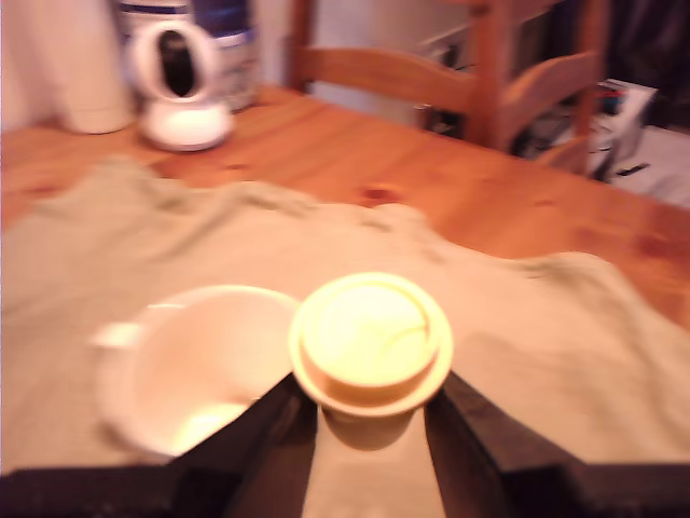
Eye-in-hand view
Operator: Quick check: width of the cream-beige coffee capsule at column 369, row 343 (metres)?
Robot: Probably around 0.037 metres.
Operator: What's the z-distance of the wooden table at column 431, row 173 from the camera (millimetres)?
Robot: 486 millimetres from the camera.
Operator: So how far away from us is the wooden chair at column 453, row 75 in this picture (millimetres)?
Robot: It's about 647 millimetres away.
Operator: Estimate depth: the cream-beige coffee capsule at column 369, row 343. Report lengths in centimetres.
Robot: Depth: 10.6 centimetres.
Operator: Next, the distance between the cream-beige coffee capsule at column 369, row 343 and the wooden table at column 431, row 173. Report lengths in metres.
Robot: 0.403 metres
